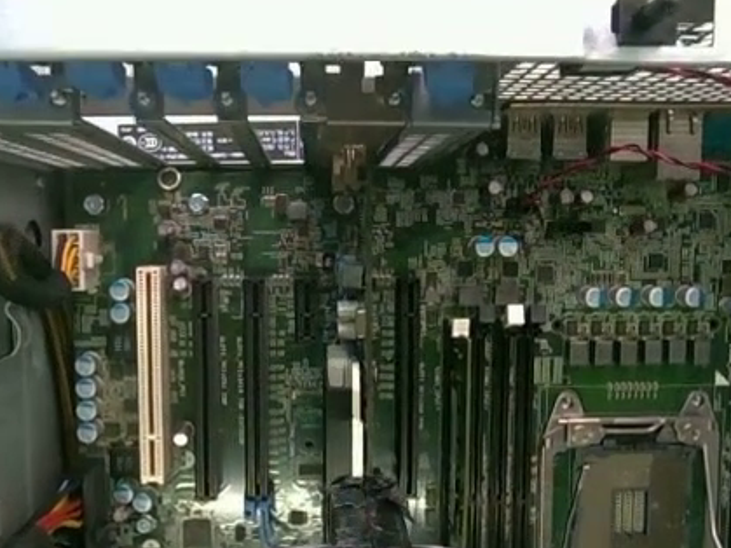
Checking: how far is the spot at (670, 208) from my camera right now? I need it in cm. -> In camera coordinates, the spot at (670, 208) has a depth of 28.9 cm.
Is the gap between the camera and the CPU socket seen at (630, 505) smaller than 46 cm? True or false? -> True
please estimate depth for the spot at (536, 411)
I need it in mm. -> From the lens, the spot at (536, 411) is about 288 mm away.
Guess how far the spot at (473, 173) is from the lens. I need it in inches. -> The spot at (473, 173) appears at a camera distance of 11.1 in.
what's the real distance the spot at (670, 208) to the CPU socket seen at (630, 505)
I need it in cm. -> The distance of the spot at (670, 208) from the CPU socket seen at (630, 505) is about 12.5 cm.
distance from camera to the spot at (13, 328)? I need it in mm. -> The spot at (13, 328) lies at roughly 235 mm from the camera.
